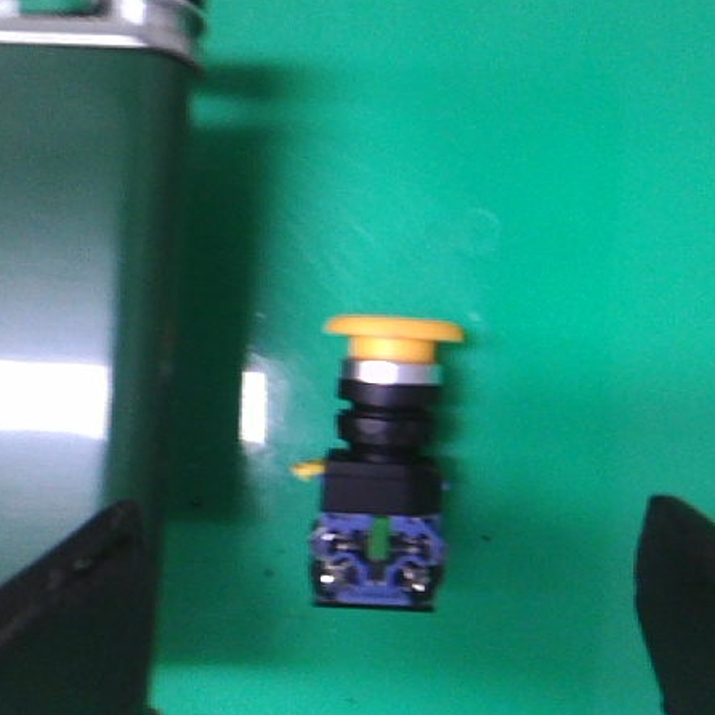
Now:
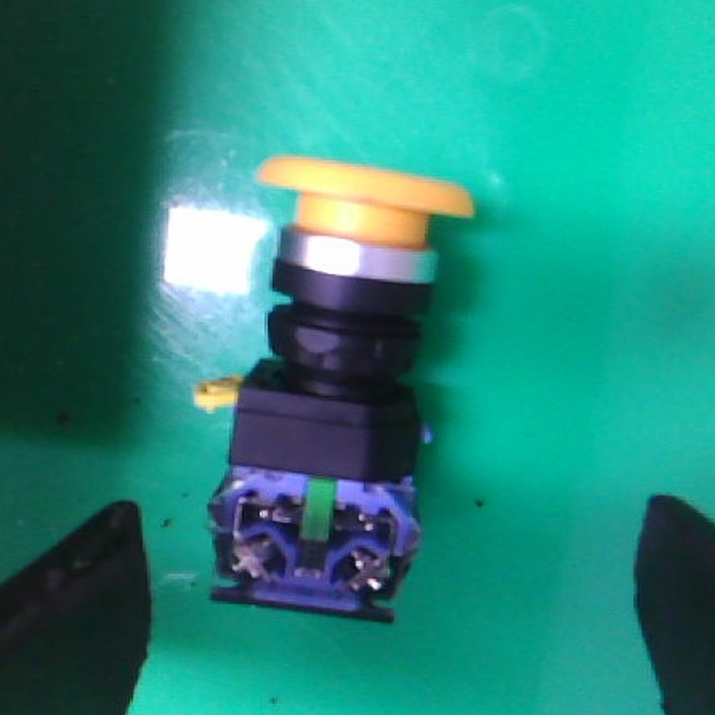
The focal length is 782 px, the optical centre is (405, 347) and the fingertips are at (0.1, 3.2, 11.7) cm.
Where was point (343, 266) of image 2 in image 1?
[385, 378]
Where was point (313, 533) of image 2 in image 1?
[376, 555]
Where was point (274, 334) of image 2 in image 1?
[343, 427]
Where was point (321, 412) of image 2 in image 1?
[376, 472]
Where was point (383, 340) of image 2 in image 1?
[413, 422]
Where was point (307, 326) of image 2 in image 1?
[364, 417]
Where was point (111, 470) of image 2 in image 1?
[229, 537]
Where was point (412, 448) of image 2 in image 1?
[437, 492]
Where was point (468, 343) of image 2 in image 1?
[467, 427]
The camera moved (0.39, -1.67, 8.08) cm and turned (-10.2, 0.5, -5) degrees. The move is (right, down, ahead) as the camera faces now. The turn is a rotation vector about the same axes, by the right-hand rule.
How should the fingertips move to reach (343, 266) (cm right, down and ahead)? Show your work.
In image 1: (385, 378)
Lens distortion: small
Without the rotation = (385, 378) rotated by (10.2, -0.5, 5) degrees = (381, 236)
Disparity in x = 381 - 343 = 38 px
Pixels from centre = 381 - 405 = -24 px
Depth = (focal length × move right - pixels from centre × move ahead) / disparity = (782 × 0.39 - (-24) × 8.08) / 38 = (304.98 - (-193.92)) / 38 = 498.9 / 38 = 13.1 cm
Right of the camera = (x - centre x) × depth / focal length = (343 - 405) × 13.1 / 782 = -1.0 cm
Down from the camera = (y - centre y) × depth / focal length = (266 - 347) × 13.1 / 782 = -1.4 cm
Offset = (right, down, depth) - fingertips = (-1.0, -1.4, 13.1) - (0.1, 3.2, 11.7) = (-1.1, -4.6, 1.4) cm
Between the fingers? no
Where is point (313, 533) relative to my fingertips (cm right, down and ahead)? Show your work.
In image 1: (376, 555)
Lens distortion: small
Without the rotation = (376, 555) rotated by (10.2, -0.5, 5) degrees = (359, 408)
Disparity in y = 408 - 533 = -125 px
Pixels from centre = 408 - 347 = 61 px
Depth = (focal length × move down - pixels from centre × move ahead) / disparity = (782 × (-1.67) - 61 × 8.08) / (-125) = (-1305.94 - 492.88) / (-125) = -1798.82 / (-125) = 14.4 cm
Right of the camera = (x - centre x) × depth / focal length = (313 - 405) × 14.4 / 782 = -1.7 cm
Down from the camera = (y - centre y) × depth / focal length = (533 - 347) × 14.4 / 782 = 3.4 cm
Offset = (right, down, depth) - fingertips = (-1.7, 3.4, 14.4) - (0.1, 3.2, 11.7) = (-1.8, 0.2, 2.7) cm
Between the fingers? no
